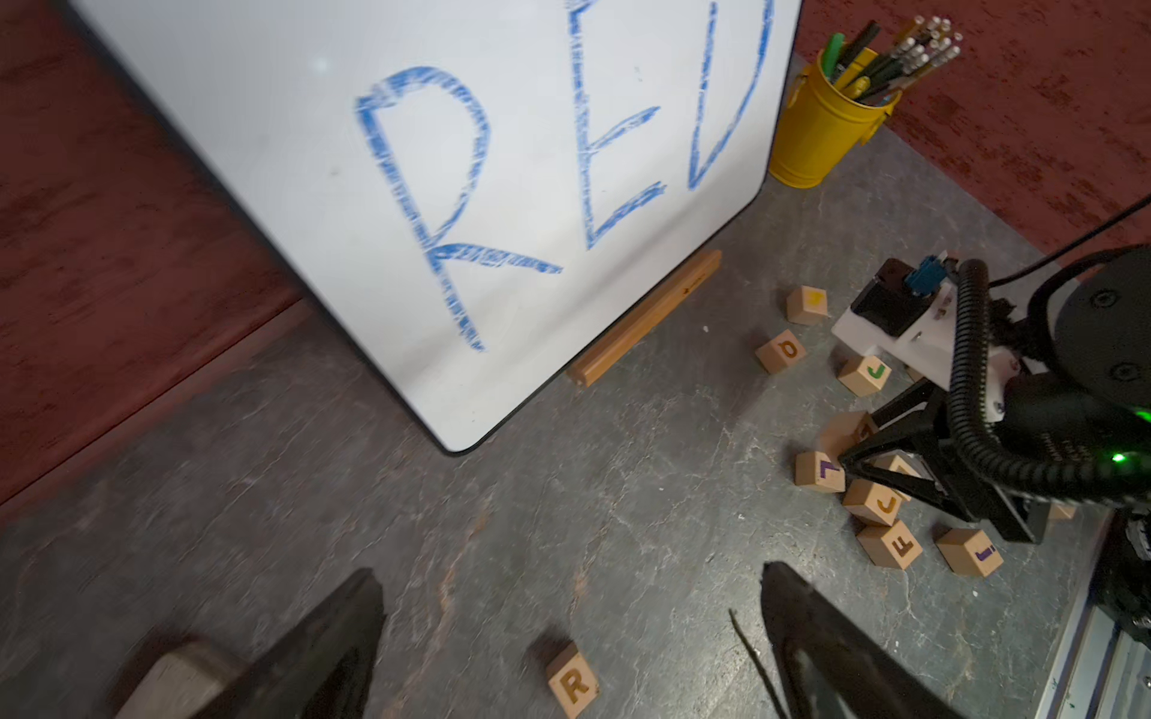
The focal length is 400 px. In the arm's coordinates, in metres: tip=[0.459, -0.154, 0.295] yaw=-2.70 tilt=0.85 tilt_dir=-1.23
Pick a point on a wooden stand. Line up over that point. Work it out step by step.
Wooden stand: pixel (593, 363)
Spot straight below the gripper: (537, 542)
Offset right in the image ≈ 0.044 m
Offset up in the image ≈ 0.135 m
Image right, in the arm's axes = (cos(yaw), sin(yaw)) = (cos(-2.70), sin(-2.70)) = (-0.904, -0.427)
Image up, in the arm's axes = (-sin(yaw), cos(yaw)) = (0.427, -0.904)
Move = offset right × image right + offset up × image up = 0.044 × (-0.904, -0.427) + 0.135 × (0.427, -0.904) = (0.018, -0.141) m
Target = tip + move = (0.459, -0.154) + (0.018, -0.141) = (0.477, -0.295) m
Length of the move = √(0.018² + (-0.141)²) = 0.142 m
Lined up already (within 0.02 m)? 0.142 ≥ 0.02, so no
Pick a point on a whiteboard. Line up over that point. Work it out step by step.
Whiteboard: pixel (481, 166)
Spot straight below the gripper: (537, 542)
Offset right in the image ≈ -0.039 m
Offset up in the image ≈ 0.175 m
Image right, in the arm's axes = (cos(yaw), sin(yaw)) = (cos(-2.70), sin(-2.70)) = (-0.904, -0.427)
Image up, in the arm's axes = (-sin(yaw), cos(yaw)) = (0.427, -0.904)
Move = offset right × image right + offset up × image up = -0.039 × (-0.904, -0.427) + 0.175 × (0.427, -0.904) = (0.110, -0.142) m
Target = tip + move = (0.459, -0.154) + (0.110, -0.142) = (0.569, -0.296) m
Length of the move = √(0.110² + (-0.142)²) = 0.180 m
Lined up already (within 0.02 m)? 0.180 ≥ 0.02, so no
